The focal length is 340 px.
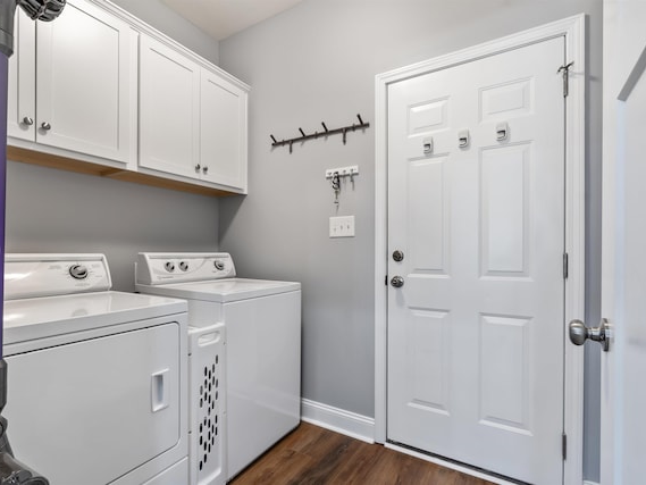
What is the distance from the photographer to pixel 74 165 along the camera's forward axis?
1.66 m

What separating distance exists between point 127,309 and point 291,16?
213 cm

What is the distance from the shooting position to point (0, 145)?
20.6 inches

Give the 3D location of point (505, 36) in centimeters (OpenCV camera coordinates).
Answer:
(86, -97, 162)

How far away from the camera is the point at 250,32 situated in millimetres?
2451

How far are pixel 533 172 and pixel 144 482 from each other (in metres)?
2.01

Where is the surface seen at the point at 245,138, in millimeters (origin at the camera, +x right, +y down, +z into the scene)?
(-559, -755, 2421)

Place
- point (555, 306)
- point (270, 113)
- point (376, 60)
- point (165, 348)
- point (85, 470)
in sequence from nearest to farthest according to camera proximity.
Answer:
point (85, 470)
point (165, 348)
point (555, 306)
point (376, 60)
point (270, 113)

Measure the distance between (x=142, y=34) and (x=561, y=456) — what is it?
285 centimetres

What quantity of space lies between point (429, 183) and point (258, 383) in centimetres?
138

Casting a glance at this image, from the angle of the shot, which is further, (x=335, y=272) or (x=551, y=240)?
(x=335, y=272)

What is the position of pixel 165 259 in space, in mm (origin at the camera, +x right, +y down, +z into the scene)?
(-938, 101, 1973)

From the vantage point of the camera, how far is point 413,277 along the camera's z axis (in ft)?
6.03

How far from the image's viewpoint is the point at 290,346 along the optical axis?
1975 mm

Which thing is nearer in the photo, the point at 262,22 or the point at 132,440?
the point at 132,440

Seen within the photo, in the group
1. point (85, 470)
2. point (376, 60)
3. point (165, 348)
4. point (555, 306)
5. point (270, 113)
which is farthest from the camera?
point (270, 113)

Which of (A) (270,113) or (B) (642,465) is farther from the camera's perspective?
(A) (270,113)

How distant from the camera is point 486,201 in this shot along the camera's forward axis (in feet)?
5.47

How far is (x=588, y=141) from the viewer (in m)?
1.47

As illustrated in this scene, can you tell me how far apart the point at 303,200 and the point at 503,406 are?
5.05 feet

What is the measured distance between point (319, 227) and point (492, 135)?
105 centimetres

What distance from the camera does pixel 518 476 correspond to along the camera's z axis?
5.20 feet

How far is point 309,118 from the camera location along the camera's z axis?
2188mm
